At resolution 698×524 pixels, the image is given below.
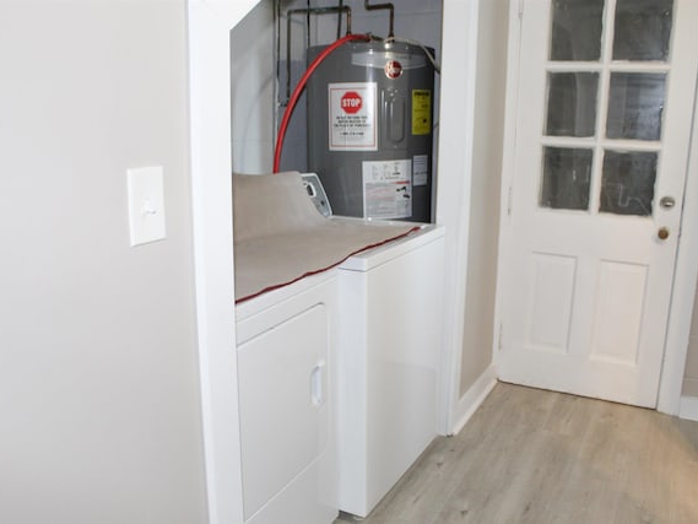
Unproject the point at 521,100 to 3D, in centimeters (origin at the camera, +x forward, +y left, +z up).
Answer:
(280, -74, 69)

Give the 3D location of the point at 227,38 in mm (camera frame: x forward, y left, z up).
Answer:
(1121, 207, 381)

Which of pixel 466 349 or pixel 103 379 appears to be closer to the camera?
pixel 103 379

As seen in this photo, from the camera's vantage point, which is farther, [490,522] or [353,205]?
[353,205]

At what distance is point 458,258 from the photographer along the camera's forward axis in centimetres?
245

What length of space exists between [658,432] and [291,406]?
171 cm

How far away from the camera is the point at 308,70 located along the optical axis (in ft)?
8.51

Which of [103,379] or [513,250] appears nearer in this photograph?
[103,379]

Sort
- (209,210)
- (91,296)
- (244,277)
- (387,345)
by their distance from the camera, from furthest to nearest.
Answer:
1. (387,345)
2. (244,277)
3. (209,210)
4. (91,296)

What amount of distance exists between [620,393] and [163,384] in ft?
7.67

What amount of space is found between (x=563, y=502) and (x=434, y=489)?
42 centimetres

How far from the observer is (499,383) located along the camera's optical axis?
3.08m

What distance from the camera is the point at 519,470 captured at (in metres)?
2.34

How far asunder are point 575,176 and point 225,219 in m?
2.03

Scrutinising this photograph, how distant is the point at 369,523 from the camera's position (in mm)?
2010

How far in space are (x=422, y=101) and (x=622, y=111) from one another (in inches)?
31.9

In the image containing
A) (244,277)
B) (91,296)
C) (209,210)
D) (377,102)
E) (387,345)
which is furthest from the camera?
(377,102)

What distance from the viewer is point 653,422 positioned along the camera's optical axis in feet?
8.87

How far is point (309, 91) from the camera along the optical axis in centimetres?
271

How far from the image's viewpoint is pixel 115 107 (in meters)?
0.95

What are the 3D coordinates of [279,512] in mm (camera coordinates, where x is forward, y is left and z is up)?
(1654, 176, -630)

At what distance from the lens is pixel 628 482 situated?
227 centimetres

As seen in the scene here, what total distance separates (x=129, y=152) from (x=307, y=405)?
38.1 inches
